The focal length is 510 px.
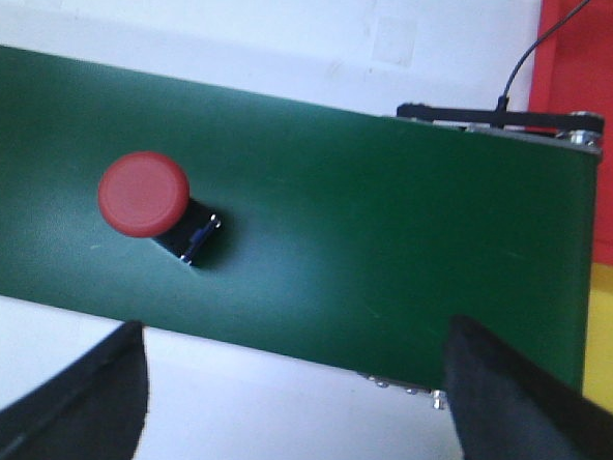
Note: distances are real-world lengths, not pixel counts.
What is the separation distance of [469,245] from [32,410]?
0.804 ft

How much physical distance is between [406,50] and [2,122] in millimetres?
279

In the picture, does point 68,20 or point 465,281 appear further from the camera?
point 68,20

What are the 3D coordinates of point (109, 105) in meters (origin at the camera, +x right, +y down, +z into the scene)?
(-0.115, -0.073, 0.296)

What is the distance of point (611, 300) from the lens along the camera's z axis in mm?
348

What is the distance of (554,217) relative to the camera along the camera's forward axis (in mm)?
287

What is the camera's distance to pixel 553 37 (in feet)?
1.167

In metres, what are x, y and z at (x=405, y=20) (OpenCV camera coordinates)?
(0.076, -0.162, 0.394)

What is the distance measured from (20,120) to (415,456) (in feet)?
1.030

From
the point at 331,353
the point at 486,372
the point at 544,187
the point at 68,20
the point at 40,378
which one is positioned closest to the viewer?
the point at 486,372

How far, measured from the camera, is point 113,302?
273 millimetres

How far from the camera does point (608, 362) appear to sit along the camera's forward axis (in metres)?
0.340

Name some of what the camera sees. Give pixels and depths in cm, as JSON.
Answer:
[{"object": "red tray", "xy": [584, 45], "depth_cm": 38.7}]

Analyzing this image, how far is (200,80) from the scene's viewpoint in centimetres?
37.9

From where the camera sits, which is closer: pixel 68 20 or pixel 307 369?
pixel 307 369

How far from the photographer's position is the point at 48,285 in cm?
27.5

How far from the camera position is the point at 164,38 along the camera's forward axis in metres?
0.387

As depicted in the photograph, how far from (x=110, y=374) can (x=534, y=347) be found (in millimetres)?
240
